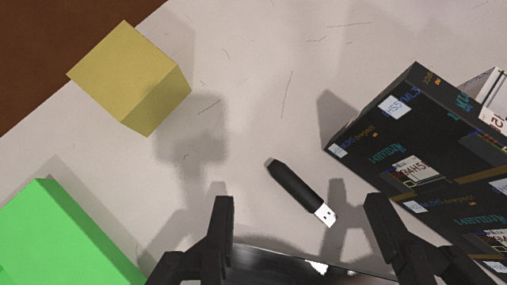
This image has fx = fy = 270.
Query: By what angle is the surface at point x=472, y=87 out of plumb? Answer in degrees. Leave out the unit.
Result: 0
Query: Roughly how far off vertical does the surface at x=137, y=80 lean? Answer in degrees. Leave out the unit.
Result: 90
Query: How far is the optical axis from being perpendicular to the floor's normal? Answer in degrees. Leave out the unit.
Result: 79
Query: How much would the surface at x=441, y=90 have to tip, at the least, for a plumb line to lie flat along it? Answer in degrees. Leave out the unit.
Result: 77
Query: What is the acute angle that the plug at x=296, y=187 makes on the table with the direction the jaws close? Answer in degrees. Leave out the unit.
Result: 45
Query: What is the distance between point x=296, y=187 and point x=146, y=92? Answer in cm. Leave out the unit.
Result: 9.5
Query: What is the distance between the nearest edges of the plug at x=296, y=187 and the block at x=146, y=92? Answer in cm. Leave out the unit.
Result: 7.0
